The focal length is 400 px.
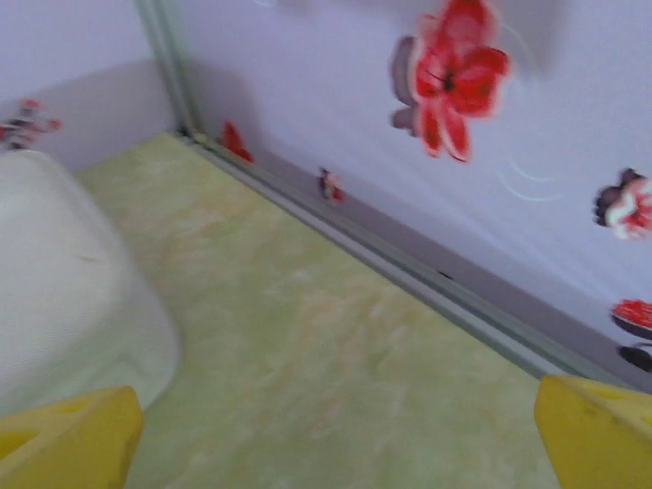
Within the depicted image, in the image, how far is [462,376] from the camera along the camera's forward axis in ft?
0.874

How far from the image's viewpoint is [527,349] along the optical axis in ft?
0.952

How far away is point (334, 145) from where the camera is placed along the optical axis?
0.388 metres

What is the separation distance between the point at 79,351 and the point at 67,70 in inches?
14.43

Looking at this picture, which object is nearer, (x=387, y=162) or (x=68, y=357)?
(x=68, y=357)

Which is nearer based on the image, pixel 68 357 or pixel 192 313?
pixel 68 357

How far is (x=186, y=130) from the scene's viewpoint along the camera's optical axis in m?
0.546

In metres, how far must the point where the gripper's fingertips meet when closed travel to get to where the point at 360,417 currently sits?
0.175

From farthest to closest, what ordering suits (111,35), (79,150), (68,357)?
1. (79,150)
2. (111,35)
3. (68,357)

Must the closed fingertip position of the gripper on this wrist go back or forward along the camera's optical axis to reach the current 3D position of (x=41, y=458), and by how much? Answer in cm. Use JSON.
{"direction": "back", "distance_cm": 2.8}

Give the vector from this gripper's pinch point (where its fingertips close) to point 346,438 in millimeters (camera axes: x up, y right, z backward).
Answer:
(-83, 9, -150)

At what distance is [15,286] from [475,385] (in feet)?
0.925

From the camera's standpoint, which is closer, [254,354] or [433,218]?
[254,354]

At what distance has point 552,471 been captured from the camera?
226 millimetres

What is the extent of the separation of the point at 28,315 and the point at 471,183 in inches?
11.57

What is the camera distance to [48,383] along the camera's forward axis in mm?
193

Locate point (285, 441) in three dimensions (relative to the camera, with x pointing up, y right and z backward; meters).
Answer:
(-0.121, -0.027, -0.243)

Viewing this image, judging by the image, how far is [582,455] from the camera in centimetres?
7.8

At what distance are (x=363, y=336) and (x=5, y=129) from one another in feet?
1.389

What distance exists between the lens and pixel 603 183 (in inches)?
9.30

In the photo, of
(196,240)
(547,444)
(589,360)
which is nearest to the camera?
(547,444)

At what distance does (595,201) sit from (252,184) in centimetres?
32.5

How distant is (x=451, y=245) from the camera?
1.156ft

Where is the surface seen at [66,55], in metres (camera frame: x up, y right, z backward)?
(0.202, -0.279, -0.417)

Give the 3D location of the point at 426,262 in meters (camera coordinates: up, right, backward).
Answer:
(-0.017, 0.095, -0.386)

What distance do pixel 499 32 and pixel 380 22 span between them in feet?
0.286

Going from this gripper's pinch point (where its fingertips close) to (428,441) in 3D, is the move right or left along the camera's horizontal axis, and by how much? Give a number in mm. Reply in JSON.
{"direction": "right", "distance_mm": 59}
